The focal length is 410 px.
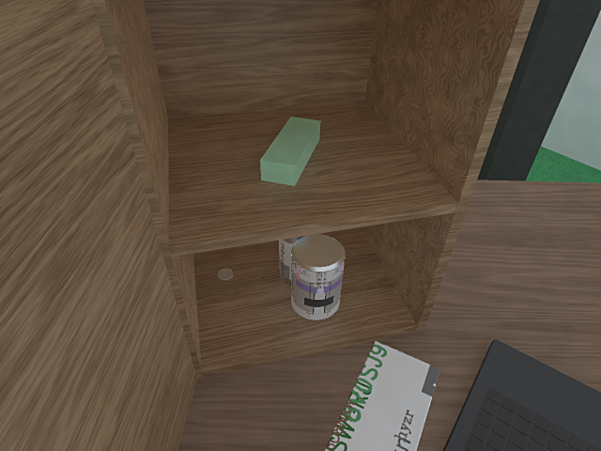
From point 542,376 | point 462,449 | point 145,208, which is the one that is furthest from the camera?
point 542,376

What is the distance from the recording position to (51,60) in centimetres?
21.5

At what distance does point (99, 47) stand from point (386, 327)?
0.491 meters

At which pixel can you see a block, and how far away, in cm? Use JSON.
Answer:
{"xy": [290, 151], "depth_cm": 47.4}

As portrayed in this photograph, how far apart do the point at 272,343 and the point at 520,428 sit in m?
0.321

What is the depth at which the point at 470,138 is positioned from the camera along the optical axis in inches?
16.20

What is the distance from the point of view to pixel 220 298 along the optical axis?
0.625m

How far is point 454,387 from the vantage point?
534mm

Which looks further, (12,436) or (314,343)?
(314,343)

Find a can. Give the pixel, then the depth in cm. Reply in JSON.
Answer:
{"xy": [316, 276], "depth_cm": 53.2}

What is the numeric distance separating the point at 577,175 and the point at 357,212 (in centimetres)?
241.9

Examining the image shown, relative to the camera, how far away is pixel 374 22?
58.1 centimetres

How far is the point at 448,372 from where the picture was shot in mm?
550

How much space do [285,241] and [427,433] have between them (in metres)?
0.305

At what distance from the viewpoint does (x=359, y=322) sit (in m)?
0.594

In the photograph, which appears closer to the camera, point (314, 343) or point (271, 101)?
point (314, 343)

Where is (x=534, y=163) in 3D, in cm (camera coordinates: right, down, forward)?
(138.6, -37.0, 239.8)

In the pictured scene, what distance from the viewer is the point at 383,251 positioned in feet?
2.210

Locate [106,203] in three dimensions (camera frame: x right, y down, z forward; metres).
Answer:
(-0.134, -0.015, 0.279)
